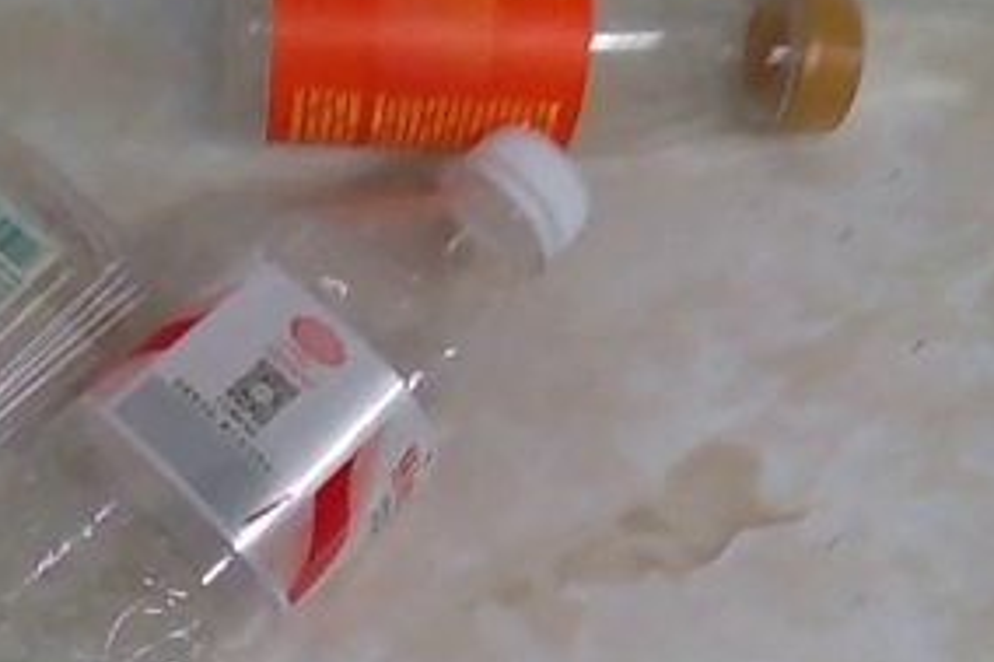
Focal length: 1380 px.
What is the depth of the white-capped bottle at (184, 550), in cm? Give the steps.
Physical size ≈ 6.1 cm
Endpoints: (60, 415), (258, 632)
Apparent size = sqrt((258 - 60)^2 + (632 - 415)^2) = 294 px
Distance from the camera = focal length * physical size / apparent size = 1380 * 6.1 / 294 = 28.6 cm
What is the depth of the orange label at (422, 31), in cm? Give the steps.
Physical size ≈ 7.4 cm
Endpoints: (274, 24), (588, 39)
Apparent size = sqrt((588 - 274)^2 + (39 - 24)^2) = 314 px
Distance from the camera = focal length * physical size / apparent size = 1380 * 7.4 / 314 = 32.5 cm
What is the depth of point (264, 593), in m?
0.28
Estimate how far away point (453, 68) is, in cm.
32.2
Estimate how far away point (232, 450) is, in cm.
27.4
